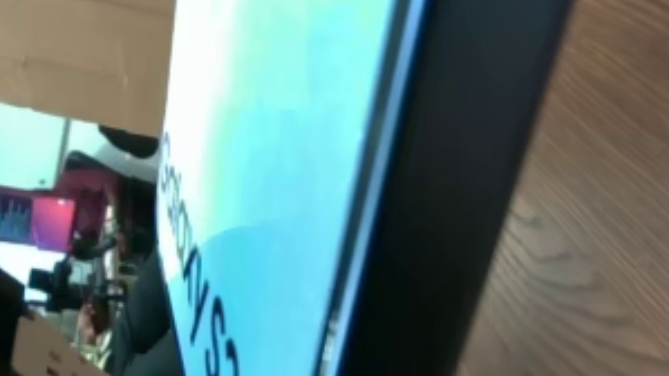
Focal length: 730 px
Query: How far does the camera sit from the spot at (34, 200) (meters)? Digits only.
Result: 3.329
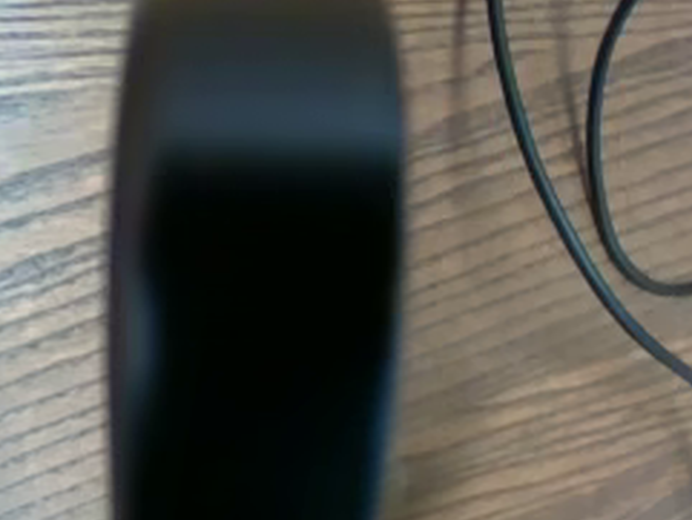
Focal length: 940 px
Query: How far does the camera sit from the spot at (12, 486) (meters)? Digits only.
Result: 0.232
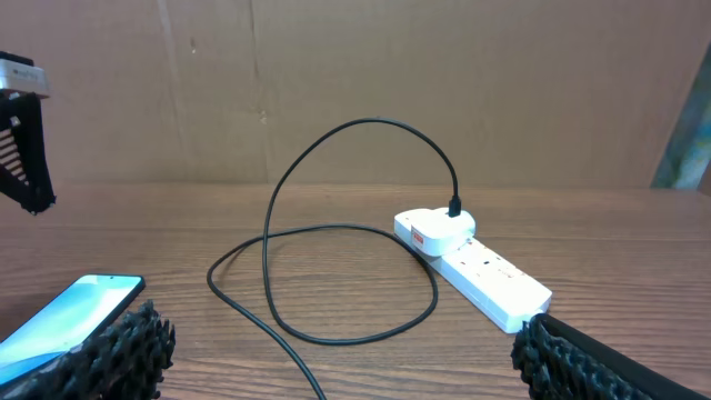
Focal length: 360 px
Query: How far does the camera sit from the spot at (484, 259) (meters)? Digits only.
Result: 0.387
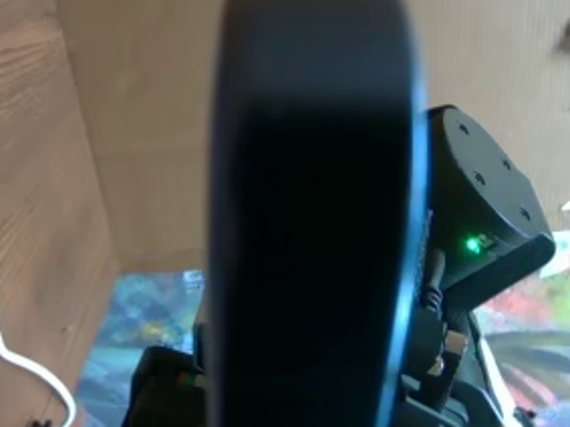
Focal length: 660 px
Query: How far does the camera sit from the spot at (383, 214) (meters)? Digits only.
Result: 0.048
